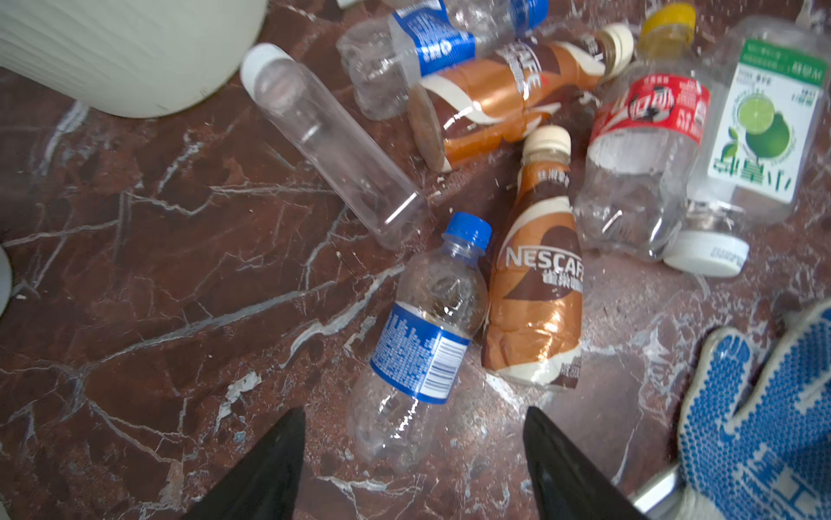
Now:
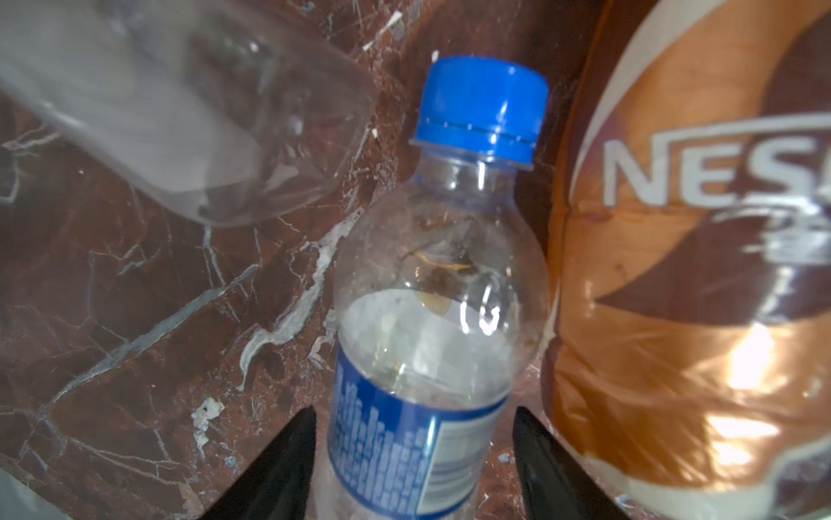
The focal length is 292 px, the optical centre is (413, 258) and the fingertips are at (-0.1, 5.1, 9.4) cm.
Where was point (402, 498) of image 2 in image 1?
[415, 380]
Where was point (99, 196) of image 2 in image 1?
[254, 224]
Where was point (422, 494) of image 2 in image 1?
[425, 379]
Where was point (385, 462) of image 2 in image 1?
[412, 357]
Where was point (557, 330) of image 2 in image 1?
[489, 319]
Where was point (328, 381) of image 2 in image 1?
[350, 364]
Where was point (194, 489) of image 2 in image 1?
[185, 469]
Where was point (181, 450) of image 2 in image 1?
[199, 422]
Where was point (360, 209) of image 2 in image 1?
[402, 264]
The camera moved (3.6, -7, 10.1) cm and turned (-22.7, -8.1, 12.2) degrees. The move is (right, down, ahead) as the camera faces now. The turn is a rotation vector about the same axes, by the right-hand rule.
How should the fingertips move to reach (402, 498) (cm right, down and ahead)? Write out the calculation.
Match in image 1: (415, 380)
Lens distortion: small
Without the rotation = (415, 380) rotated by (22.7, 8.1, -12.2) degrees = (467, 252)
Disparity in y = 252 − 498 = -246 px
Pixels from centre = 252 − 258 = -6 px
Depth = (focal length × move down − pixels from centre × move ahead) / disparity = (292 × (-7) − (-6) × 10.1) / (-246) = (-2044 − (-60.6)) / (-246) = -1983.4 / (-246) = 8.1 cm
Right of the camera ≈ -0.3 cm
Down from the camera ≈ 6.2 cm
From the fingertips = (right, down, depth) − fingertips = (-0.3, 6.2, 8.1) − (-0.1, 5.1, 9.4) = (-0.2, 1.1, -1.3) cm
Would the fingertips close on that exact spot? yes
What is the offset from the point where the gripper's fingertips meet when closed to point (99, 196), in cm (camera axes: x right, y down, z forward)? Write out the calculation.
Match in image 1: (254, 224)
Lens distortion: small
Without the rotation = (254, 224) rotated by (22.7, 8.1, -12.2) degrees = (274, 136)
Disparity in x = 274 − 99 = 175 px
Pixels from centre = 274 − 413 = -139 px
Depth = (focal length × move right − pixels from centre × move ahead) / disparity = (292 × 3.6 − (-139) × 10.1) / 175 = (1051.2 − (-1403.9)) / 175 = 2455.1 / 175 = 14.0 cm
Right of the camera ≈ -15.1 cm
Down from the camera ≈ -2.8 cm
From the fingertips = (right, down, depth) − fingertips = (-15.1, -2.8, 14.0) − (-0.1, 5.1, 9.4) = (-15.0, -7.9, 4.6) cm
Would the fingertips close on that exact spot? no
